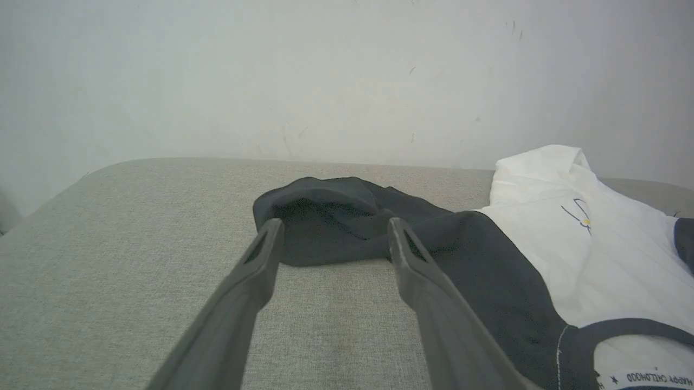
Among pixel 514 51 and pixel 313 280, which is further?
pixel 514 51

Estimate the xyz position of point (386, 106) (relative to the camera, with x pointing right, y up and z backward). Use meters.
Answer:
(0.081, 0.159, -0.531)

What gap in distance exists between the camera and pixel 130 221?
278 millimetres

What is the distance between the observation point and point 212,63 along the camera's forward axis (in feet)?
1.573

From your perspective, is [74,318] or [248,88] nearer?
[74,318]

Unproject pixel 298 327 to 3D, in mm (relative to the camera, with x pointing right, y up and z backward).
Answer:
(-32, -97, -185)

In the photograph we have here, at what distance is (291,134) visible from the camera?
22.10 inches

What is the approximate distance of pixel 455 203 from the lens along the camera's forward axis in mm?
340

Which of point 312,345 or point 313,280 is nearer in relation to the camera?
point 312,345

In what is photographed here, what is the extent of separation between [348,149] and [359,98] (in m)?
0.110

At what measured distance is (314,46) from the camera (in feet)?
1.532

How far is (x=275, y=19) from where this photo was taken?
44.3 cm

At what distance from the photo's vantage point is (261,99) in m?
0.520

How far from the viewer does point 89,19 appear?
1.419ft

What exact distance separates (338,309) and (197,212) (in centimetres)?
19.3

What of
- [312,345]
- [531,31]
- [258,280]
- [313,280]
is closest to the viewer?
[258,280]

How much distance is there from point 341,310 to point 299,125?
0.424 meters

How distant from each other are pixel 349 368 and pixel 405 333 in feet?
0.145

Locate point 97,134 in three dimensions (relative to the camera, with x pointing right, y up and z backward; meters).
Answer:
(-0.520, 0.114, -0.550)

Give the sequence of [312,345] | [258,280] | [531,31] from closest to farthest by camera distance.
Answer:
[258,280] → [312,345] → [531,31]

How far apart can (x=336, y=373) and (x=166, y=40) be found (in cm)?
56.2

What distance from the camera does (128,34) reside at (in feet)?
1.470

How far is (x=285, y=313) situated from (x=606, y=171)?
806 millimetres
